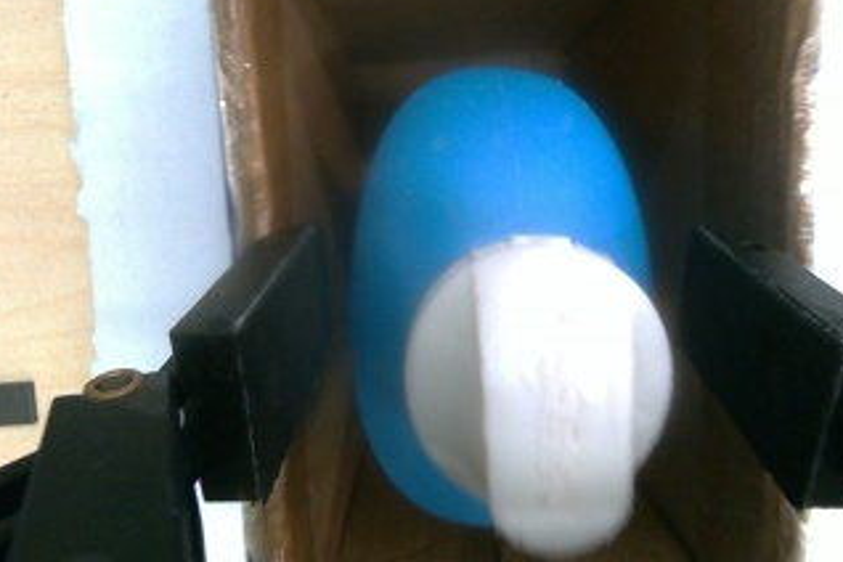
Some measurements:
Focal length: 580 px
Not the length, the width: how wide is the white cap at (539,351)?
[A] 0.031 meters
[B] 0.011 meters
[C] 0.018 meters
[A]
